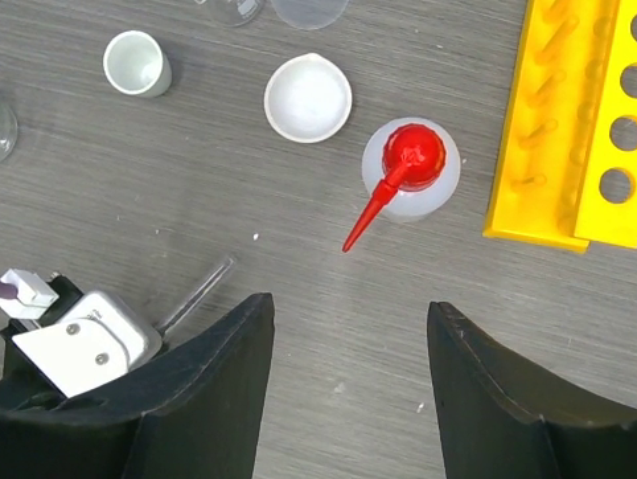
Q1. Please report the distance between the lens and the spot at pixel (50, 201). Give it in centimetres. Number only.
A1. 44

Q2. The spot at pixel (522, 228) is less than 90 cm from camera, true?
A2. yep

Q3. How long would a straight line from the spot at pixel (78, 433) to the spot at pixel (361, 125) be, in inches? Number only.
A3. 15

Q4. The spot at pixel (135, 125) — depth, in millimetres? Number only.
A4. 429

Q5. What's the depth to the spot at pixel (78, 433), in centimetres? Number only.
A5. 5

